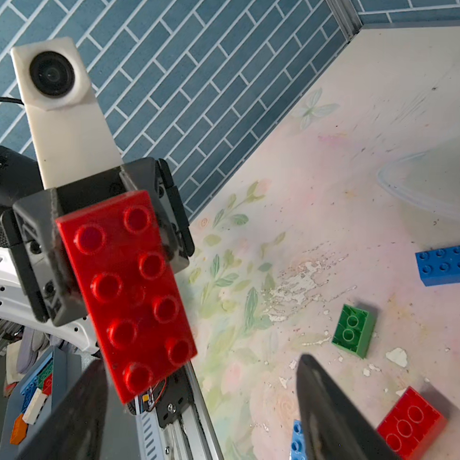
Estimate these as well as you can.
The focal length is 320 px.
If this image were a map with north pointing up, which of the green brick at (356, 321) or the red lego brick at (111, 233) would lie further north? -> The red lego brick.
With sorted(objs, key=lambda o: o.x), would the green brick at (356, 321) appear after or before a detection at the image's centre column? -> After.
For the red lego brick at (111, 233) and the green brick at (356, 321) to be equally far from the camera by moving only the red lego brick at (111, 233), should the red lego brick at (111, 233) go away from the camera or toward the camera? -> Away from the camera.
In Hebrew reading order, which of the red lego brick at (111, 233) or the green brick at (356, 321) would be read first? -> The green brick.
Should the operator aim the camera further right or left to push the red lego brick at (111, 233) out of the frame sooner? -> Right.
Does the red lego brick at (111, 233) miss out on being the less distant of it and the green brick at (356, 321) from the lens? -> No.
